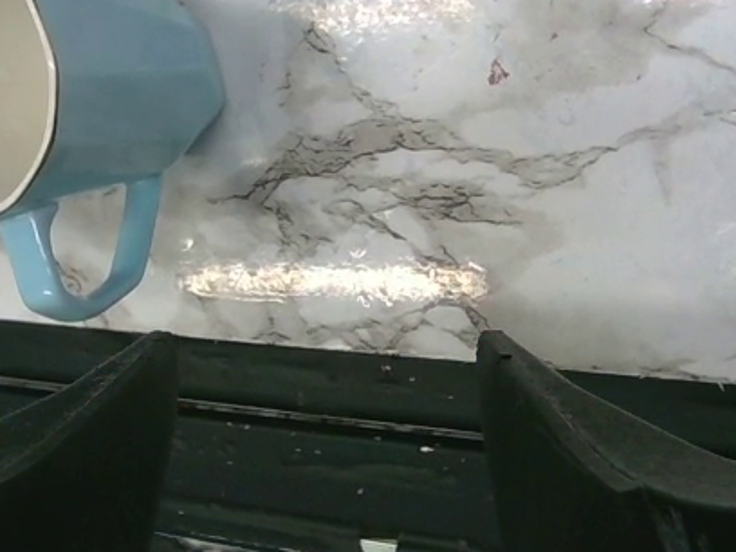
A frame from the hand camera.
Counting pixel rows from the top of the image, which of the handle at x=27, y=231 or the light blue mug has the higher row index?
the handle
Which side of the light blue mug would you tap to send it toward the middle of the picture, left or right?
left
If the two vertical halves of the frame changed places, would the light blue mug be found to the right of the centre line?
yes
